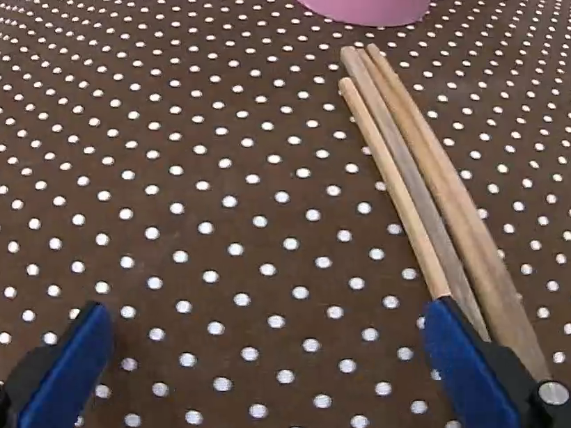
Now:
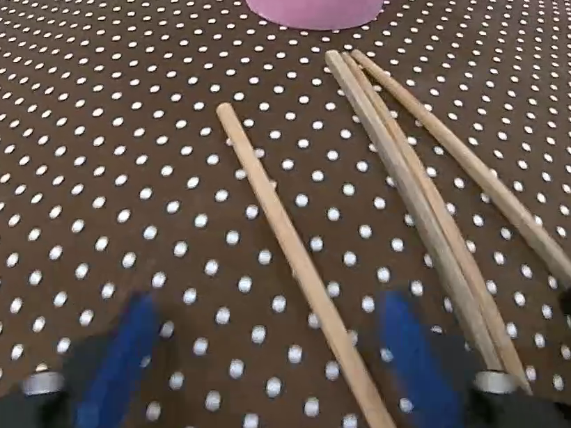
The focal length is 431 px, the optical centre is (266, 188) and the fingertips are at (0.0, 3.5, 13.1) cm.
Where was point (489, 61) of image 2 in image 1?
[532, 72]
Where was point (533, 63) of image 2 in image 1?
out of view
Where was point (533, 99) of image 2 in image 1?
out of view
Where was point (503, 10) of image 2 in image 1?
[548, 23]
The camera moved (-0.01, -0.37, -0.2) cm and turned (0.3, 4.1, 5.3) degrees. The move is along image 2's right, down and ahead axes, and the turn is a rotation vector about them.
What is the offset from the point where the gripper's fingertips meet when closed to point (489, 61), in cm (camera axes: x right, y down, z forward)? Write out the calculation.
In image 1: (532, 72)
Lens distortion: too large to triangulate
Depth ≈ 18.9 cm
Right of the camera ≈ 11.3 cm
Down from the camera ≈ -6.4 cm
Offset = (right, down, depth) - fingertips = (11.3, -6.4, 18.9) - (0.0, 3.5, 13.1) = (11.3, -9.9, 5.8) cm
Between the fingers? no
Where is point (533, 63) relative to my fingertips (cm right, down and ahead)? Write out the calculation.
In image 1: out of view, so can't triangulate
Depth ≈ 19.1 cm
Right of the camera ≈ 14.3 cm
Down from the camera ≈ -6.7 cm
Offset = (right, down, depth) - fingertips = (14.3, -6.7, 19.1) - (0.0, 3.5, 13.1) = (14.3, -10.2, 6.0) cm
Between the fingers? no
